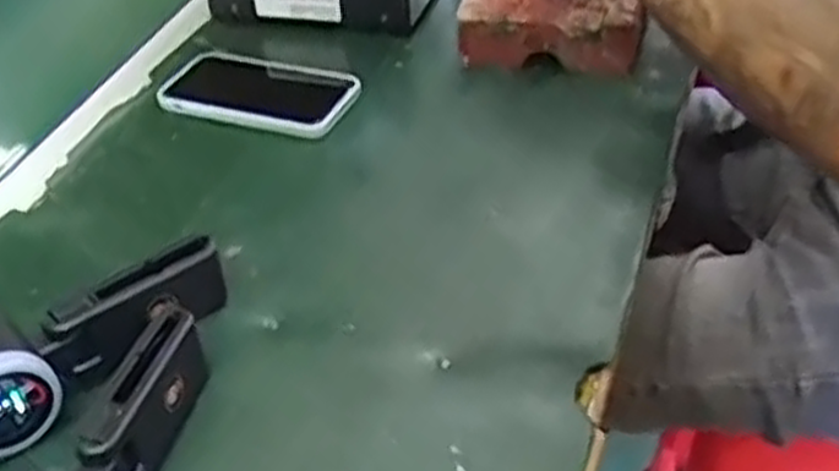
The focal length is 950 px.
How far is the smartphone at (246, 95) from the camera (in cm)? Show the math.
Edges: (166, 80), (347, 111)
Physical size across the line of sight ≈ 13.7 cm
Apparent size = √((347 - 166)² + (111 - 80)²) = 184 px
Depth = focal length · physical size / apparent size = 950 · 13.7 / 184 = 70.7 cm
